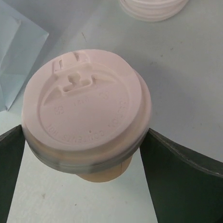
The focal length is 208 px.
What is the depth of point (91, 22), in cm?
28.2
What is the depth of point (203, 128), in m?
0.22
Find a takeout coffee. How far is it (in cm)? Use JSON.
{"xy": [87, 107], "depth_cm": 12.1}
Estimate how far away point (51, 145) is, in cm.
11.2
